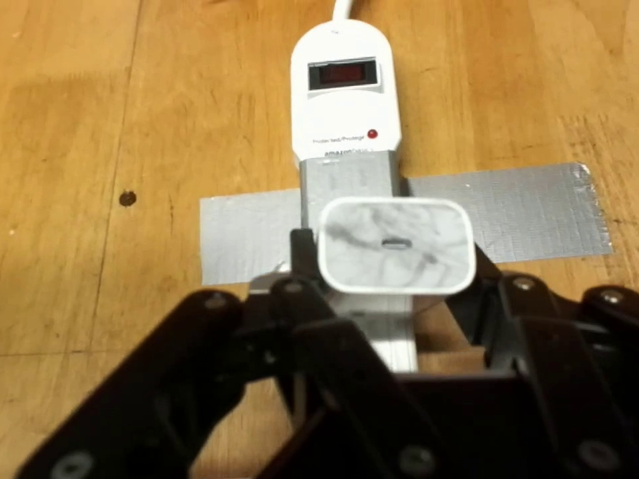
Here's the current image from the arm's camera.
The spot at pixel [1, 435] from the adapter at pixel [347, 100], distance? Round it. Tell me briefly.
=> Just about 9 inches.
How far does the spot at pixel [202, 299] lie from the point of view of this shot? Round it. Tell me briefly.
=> Depth: 5 inches.
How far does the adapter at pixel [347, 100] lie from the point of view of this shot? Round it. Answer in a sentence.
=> It's roughly 9 inches from the lens.
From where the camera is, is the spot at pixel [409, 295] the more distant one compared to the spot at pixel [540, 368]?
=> yes
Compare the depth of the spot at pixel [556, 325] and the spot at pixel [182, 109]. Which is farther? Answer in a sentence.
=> The spot at pixel [182, 109] is the farther one.
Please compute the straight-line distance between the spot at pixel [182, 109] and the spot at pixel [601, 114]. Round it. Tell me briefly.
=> About 9 inches apart.
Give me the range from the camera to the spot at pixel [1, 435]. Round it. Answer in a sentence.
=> Its depth is about 9 inches.
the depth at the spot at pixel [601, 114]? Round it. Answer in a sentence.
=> The spot at pixel [601, 114] sits about 10 inches away.
